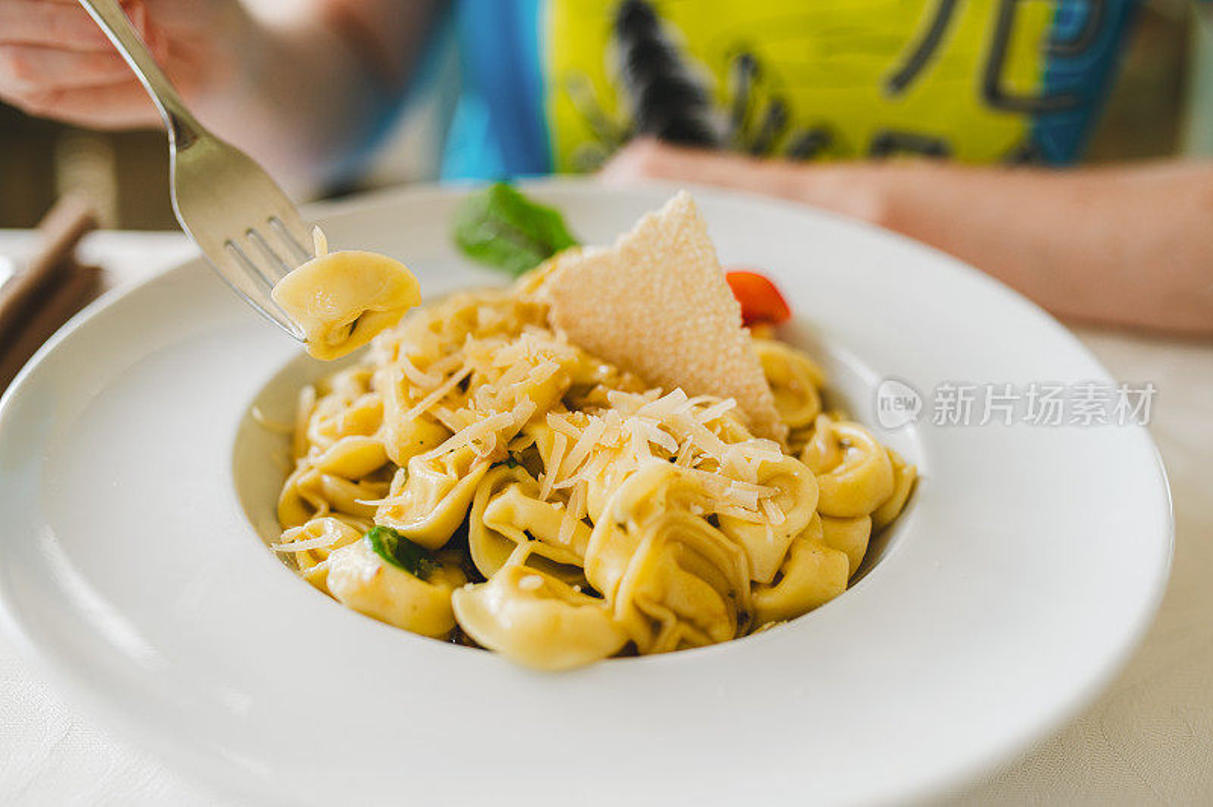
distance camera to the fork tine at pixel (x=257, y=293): 34 cm.
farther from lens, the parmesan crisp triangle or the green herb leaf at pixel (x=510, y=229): The green herb leaf.
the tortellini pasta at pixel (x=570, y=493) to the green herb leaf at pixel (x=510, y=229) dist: 12 cm.
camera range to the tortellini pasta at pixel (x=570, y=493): 32 cm.
